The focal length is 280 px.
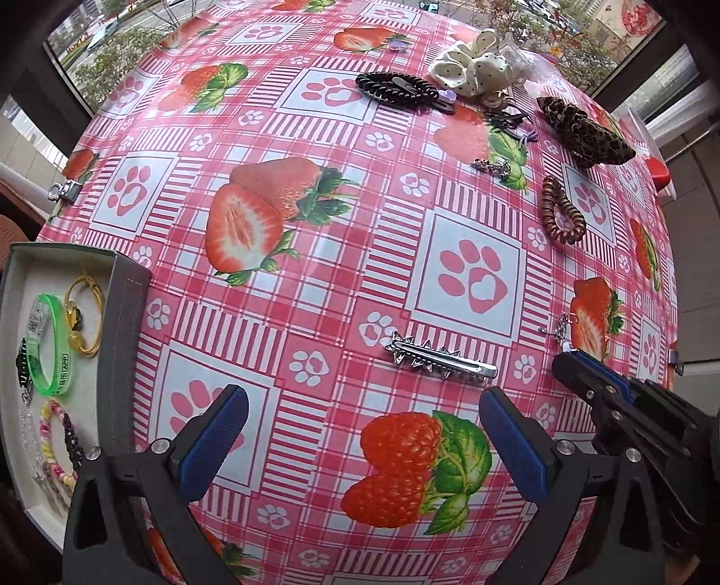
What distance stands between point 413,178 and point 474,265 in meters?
0.067

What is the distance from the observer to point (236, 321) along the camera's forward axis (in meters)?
0.137

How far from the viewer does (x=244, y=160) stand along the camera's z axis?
5.99 inches

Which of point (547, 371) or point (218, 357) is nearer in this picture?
point (218, 357)

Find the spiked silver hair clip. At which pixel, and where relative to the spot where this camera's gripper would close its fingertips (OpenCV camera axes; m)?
(443,359), offset (0.043, -0.007, 0.013)

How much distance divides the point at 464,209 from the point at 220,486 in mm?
227

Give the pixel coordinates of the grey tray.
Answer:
(121, 359)

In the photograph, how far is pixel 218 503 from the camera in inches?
4.62

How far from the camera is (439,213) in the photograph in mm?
161

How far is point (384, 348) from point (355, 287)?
3.6 cm

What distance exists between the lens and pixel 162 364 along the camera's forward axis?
0.127 meters

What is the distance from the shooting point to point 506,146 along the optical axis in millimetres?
182

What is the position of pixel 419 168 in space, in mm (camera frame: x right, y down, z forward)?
(37, -92, 165)

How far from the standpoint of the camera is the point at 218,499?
0.386 feet

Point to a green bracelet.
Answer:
[47, 347]

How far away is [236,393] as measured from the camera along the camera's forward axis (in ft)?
0.323

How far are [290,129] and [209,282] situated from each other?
117mm

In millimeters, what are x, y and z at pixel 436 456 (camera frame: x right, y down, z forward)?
(42, 85, 137)
